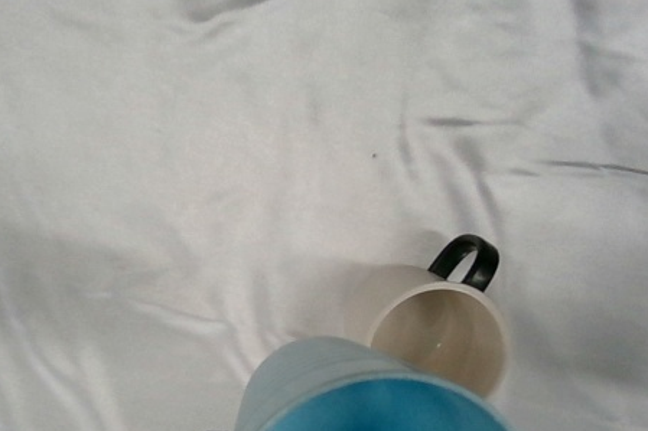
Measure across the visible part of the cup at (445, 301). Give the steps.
Real size ≈ 9.9 cm
Opposite edges: (375, 271), (504, 327)
Size in the image = √((504 − 375)² + (327 − 271)²) = 141 px
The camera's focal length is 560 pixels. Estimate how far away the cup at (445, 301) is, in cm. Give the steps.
Distance from the camera = focal length × real size ÷ size in the image = 560 × 9.9 ÷ 141 = 39.3 cm
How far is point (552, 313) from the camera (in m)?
0.439
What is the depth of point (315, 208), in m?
0.413
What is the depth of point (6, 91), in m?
0.386
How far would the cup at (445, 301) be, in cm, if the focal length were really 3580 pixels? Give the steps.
Distance from the camera = focal length × real size ÷ size in the image = 3580 × 9.9 ÷ 141 = 251.4 cm
